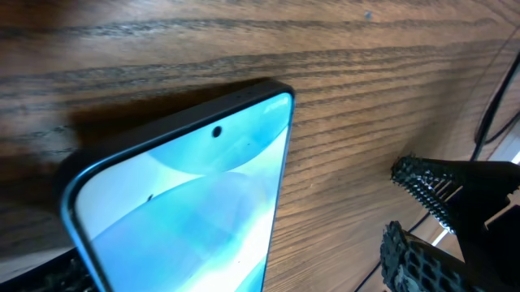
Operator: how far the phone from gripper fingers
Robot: 4 centimetres
